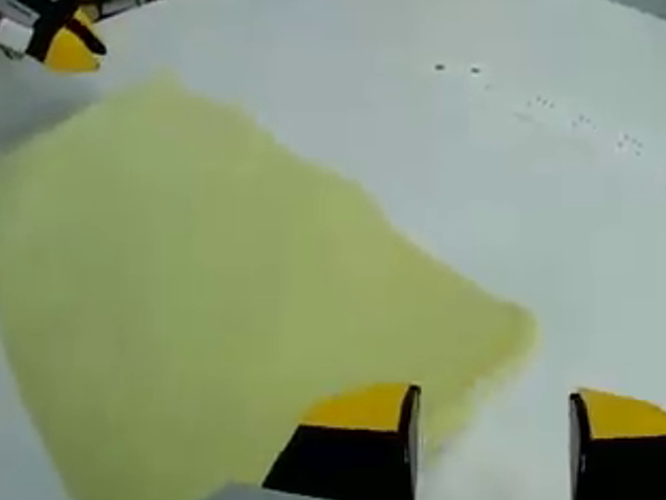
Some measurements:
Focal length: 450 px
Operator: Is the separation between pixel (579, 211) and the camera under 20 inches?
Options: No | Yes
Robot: Yes
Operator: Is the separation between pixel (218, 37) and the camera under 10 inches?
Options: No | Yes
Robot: No
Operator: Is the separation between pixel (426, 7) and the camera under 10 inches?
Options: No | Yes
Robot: No
